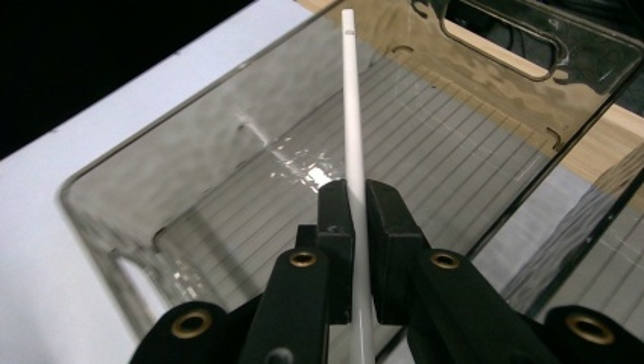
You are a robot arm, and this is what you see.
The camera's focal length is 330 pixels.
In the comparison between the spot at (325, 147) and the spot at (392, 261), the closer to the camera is the spot at (392, 261).
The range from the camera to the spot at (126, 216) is 19 cm.
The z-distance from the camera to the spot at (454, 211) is 21 cm.
